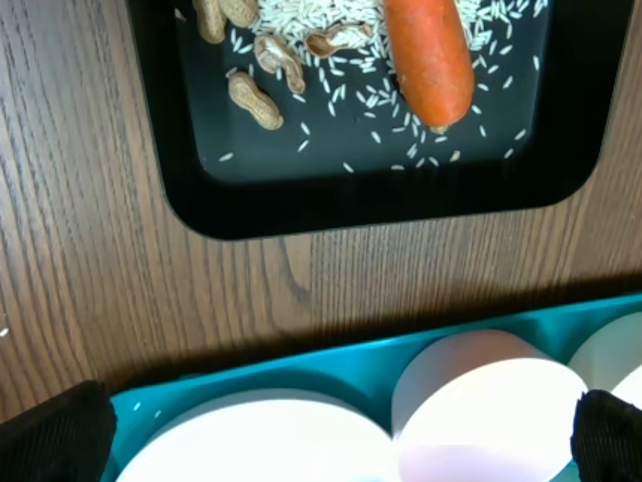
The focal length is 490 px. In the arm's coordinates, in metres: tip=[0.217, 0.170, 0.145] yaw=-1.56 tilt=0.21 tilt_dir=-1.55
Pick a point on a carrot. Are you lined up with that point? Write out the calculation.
Carrot: pixel (427, 39)
Going straight down, the gripper lands at: (275, 171)
Gap right in the image ≈ 0.059 m
Gap up in the image ≈ 0.059 m
Image right, in the arm's axes = (cos(yaw), sin(yaw)) = (cos(-1.56), sin(-1.56)) = (0.011, -1.000)
Image up, in the arm's axes = (-sin(yaw), cos(yaw)) = (1.000, 0.011)
Move = gap right · image right + gap up · image up = 0.059 · (0.011, -1.000) + 0.059 · (1.000, 0.011) = (0.060, -0.058) m
Goal = tip + move = (0.217, 0.170) + (0.060, -0.058) = (0.277, 0.112) m
Length of the move = √(0.060² + (-0.058)²) = 0.083 m
Lined up (within 0.02 m)? 0.083 ≥ 0.02, so no
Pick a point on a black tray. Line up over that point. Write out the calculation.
Black tray: pixel (281, 191)
Going straight down, the gripper lands at: (275, 171)
Gap right in the image ≈ 0.002 m
Gap up in the image ≈ -0.009 m
Image right, in the arm's axes = (cos(yaw), sin(yaw)) = (cos(-1.56), sin(-1.56)) = (0.011, -1.000)
Image up, in the arm's axes = (-sin(yaw), cos(yaw)) = (1.000, 0.011)
Move = gap right · image right + gap up · image up = 0.002 · (0.011, -1.000) + (-0.009) · (1.000, 0.011) = (-0.009, -0.002) m
Goal = tip + move = (0.217, 0.170) + (-0.009, -0.002) = (0.208, 0.168) m
Length of the move = √((-0.009)² + (-0.002)²) = 0.009 m
Lined up before the move (within 0.02 m)? 0.009 < 0.02, so yes
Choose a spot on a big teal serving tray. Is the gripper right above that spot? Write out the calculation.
Big teal serving tray: pixel (351, 372)
Going straight down, the gripper lands at: (275, 171)
Gap right in the image ≈ 0.038 m
Gap up in the image ≈ -0.127 m
Image right, in the arm's axes = (cos(yaw), sin(yaw)) = (cos(-1.56), sin(-1.56)) = (0.011, -1.000)
Image up, in the arm's axes = (-sin(yaw), cos(yaw)) = (1.000, 0.011)
Move = gap right · image right + gap up · image up = 0.038 · (0.011, -1.000) + (-0.127) · (1.000, 0.011) = (-0.127, -0.039) m
Goal = tip + move = (0.217, 0.170) + (-0.127, -0.039) = (0.090, 0.131) m
Length of the move = √((-0.127)² + (-0.039)²) = 0.133 m
Lined up (within 0.02 m)? 0.133 ≥ 0.02, so no
